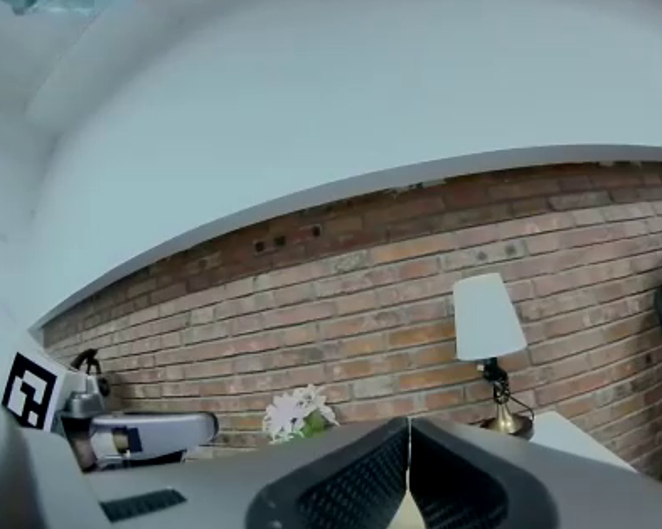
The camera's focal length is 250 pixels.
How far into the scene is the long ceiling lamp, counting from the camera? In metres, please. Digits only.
not visible
